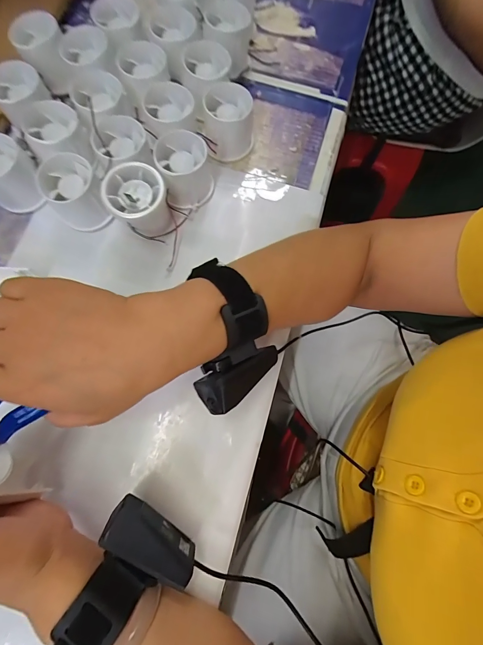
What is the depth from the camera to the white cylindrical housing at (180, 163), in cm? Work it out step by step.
Edges: (183, 129), (183, 208)
Actual size parallel to the image plane ≈ 8.0 cm
Size in the image = 208 − 129 = 79 px
Focal length ≈ 320 px
Distance = focal length × actual size / size in the image = 320 × 8.0 / 79 = 32.4 cm
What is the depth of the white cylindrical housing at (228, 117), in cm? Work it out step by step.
Edges: (228, 81), (228, 162)
Actual size parallel to the image plane ≈ 8.7 cm
Size in the image = 162 − 81 = 81 px
Distance = focal length × actual size / size in the image = 320 × 8.7 / 81 = 34.4 cm
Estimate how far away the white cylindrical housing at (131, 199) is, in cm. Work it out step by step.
Edges: (142, 162), (142, 235)
Actual size parallel to the image plane ≈ 7.0 cm
Size in the image = 235 − 162 = 73 px
Distance = focal length × actual size / size in the image = 320 × 7.0 / 73 = 30.7 cm
